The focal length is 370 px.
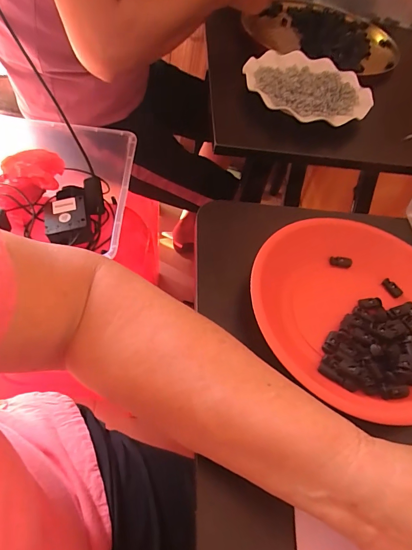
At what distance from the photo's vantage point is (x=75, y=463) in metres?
0.343

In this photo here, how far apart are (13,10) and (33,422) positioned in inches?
24.72

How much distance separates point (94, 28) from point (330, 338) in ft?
1.606

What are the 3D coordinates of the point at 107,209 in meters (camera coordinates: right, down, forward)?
(-0.206, -0.138, 0.766)

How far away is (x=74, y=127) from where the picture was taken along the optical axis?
66.3cm

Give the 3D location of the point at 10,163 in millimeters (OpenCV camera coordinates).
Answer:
(-342, -195, 639)

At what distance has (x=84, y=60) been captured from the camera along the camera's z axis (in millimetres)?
510

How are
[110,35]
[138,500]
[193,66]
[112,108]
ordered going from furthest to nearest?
[193,66] > [112,108] > [110,35] > [138,500]

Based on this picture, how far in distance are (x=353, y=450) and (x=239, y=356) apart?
8.1 centimetres

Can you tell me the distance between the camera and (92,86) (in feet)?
2.229

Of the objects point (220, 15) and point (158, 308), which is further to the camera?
point (220, 15)

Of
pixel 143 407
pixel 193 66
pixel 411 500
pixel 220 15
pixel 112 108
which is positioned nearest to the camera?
pixel 411 500

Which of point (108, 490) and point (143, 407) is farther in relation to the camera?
point (108, 490)

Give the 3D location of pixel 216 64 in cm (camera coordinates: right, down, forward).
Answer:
(2.1, -41.8, 72.7)

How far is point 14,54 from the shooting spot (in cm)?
62.6

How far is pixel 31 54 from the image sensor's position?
2.027 feet

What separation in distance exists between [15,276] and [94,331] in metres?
0.060

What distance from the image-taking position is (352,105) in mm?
519

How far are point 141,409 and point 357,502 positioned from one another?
0.439ft

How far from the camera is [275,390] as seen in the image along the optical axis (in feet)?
0.715

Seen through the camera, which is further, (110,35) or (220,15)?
(220,15)

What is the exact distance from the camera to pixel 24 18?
1.946 ft

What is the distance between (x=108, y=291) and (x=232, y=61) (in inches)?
26.04
